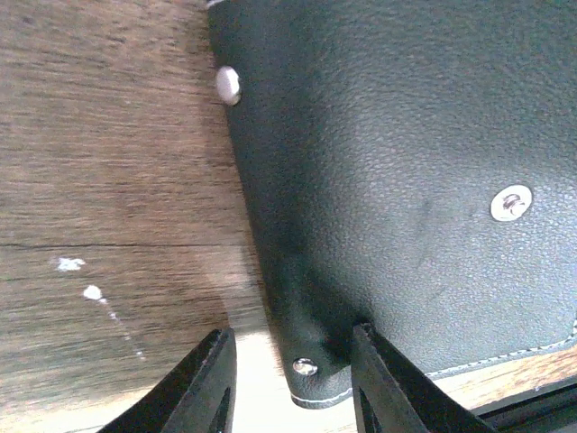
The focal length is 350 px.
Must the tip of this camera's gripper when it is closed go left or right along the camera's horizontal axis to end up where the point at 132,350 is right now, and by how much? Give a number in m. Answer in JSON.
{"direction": "left", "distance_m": 0.040}

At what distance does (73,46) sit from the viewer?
0.061 metres

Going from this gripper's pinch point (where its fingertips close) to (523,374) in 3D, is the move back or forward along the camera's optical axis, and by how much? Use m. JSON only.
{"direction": "forward", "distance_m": 0.074}

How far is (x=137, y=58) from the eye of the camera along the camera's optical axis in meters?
0.065

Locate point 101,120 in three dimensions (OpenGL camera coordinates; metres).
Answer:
(-0.036, 0.019, -0.067)

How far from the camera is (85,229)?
0.239 ft

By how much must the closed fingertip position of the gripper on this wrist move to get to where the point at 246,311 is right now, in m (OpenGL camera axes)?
(-0.013, 0.010, -0.001)

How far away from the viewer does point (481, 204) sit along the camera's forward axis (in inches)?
3.18

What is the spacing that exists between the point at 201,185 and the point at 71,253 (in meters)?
0.031

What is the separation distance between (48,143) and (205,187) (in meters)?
0.030

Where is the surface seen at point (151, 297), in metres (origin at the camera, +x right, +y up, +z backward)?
(-0.034, -0.018, -0.084)

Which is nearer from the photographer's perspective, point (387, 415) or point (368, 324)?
point (387, 415)

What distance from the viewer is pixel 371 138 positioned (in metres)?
0.067

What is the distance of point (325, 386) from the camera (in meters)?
0.098

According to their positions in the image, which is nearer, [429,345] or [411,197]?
[411,197]

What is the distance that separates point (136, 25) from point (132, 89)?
0.037 ft

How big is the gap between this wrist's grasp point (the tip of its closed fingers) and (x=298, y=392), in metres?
0.015

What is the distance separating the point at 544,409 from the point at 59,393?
24.1cm

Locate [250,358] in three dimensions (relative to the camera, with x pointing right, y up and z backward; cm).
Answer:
(-1.2, -4.0, -10.2)

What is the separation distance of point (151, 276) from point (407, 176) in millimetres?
61

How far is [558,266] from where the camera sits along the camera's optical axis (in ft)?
0.315

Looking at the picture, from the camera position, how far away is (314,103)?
0.208ft

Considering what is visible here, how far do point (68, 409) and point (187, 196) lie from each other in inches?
2.44

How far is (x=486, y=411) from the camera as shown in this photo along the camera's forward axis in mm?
172

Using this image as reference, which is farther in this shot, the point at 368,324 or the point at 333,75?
the point at 368,324
